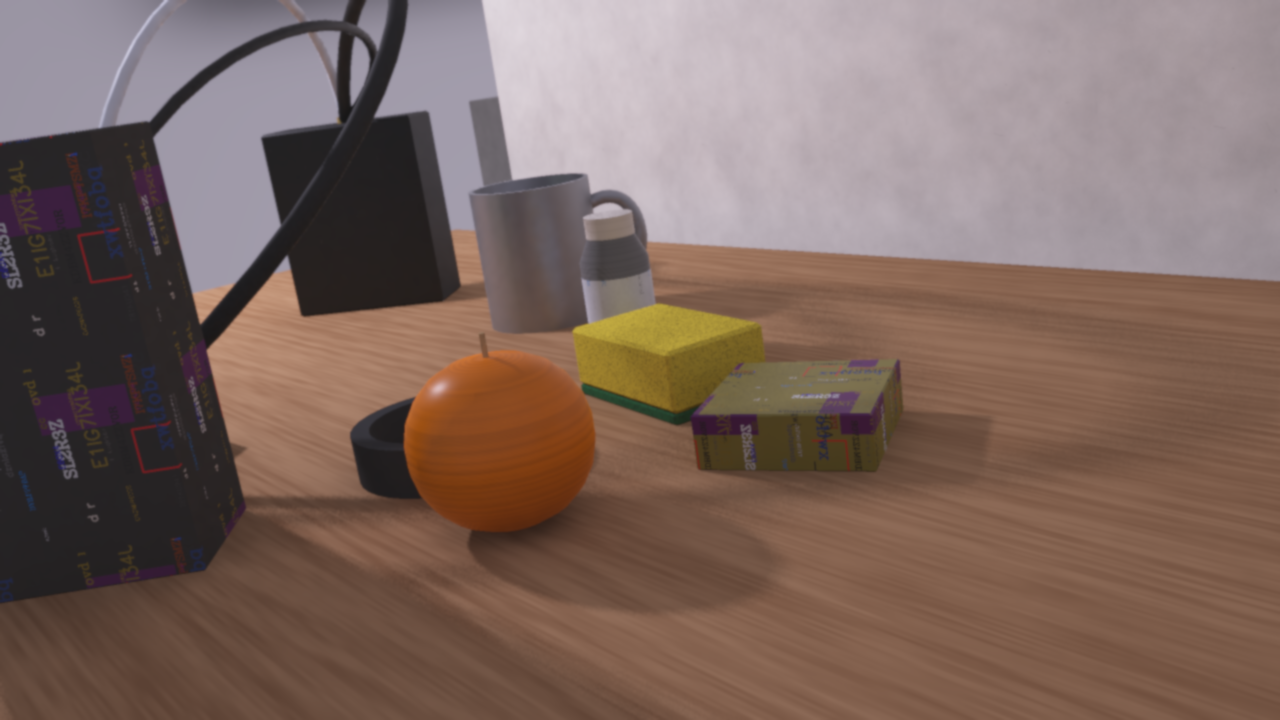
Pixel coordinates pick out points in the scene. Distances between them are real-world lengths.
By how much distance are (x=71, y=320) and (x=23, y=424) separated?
4.8cm

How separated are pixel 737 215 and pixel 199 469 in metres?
0.746

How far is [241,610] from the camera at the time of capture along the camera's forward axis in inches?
17.03

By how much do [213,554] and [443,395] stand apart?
13.3 cm

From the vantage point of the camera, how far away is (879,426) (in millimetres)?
484

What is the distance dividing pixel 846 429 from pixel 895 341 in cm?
19.8

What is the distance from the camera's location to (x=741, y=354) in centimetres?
58.3

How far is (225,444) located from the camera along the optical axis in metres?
0.522

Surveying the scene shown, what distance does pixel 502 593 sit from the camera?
0.416 m

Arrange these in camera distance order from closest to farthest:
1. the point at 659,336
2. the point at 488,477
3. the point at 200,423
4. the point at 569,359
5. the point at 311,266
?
the point at 488,477 < the point at 200,423 < the point at 659,336 < the point at 569,359 < the point at 311,266

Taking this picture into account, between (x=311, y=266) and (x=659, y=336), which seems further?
(x=311, y=266)

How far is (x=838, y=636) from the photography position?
1.164 feet

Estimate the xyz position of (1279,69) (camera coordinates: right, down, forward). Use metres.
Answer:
(0.412, -0.187, 0.729)

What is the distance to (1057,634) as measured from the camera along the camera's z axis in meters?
0.339

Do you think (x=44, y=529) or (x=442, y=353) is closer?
(x=44, y=529)

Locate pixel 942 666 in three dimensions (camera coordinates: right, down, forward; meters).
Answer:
(0.089, 0.090, 0.331)

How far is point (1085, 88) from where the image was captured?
0.830 meters
